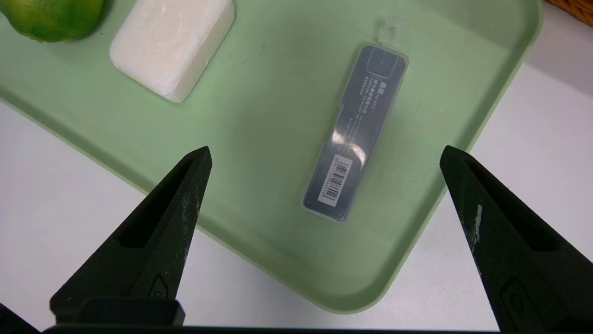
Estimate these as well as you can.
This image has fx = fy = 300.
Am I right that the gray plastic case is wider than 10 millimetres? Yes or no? yes
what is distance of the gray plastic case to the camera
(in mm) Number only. 209
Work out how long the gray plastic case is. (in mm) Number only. 125
